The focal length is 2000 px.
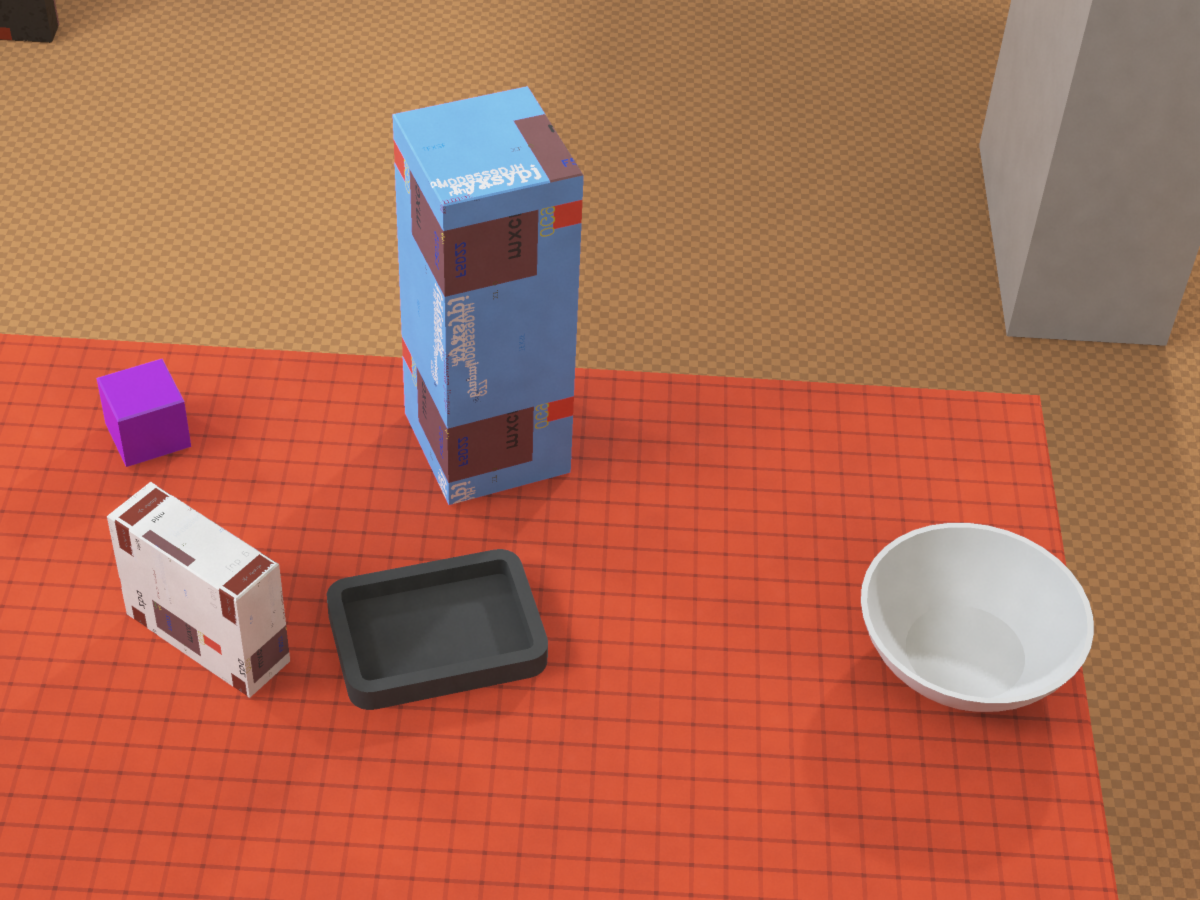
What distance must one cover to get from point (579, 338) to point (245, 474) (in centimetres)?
118.0

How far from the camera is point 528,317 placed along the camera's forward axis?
99.2 cm

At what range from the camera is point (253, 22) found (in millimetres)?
2634

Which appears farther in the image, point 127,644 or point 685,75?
point 685,75

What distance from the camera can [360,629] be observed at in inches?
39.52

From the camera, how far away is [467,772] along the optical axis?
37.42 inches

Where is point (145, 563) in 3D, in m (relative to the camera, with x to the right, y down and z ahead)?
(-0.218, 0.054, 0.958)

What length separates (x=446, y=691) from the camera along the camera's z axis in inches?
38.55

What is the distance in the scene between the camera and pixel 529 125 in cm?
96.4

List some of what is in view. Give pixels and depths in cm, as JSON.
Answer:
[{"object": "cube", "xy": [144, 412], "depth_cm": 105.7}, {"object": "bowl", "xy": [976, 616], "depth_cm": 102.5}]

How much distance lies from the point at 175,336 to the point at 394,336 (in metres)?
0.241

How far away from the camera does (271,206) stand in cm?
237.5

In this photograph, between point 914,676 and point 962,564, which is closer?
point 914,676

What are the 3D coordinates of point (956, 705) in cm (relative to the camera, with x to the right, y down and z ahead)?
(17.0, 12.2, 95.6)

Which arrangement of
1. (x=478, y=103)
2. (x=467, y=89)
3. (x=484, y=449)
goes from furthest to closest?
(x=467, y=89)
(x=484, y=449)
(x=478, y=103)

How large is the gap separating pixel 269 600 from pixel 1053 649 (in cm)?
38.7

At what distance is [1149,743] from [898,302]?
63.6cm

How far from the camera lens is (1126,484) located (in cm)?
211.5
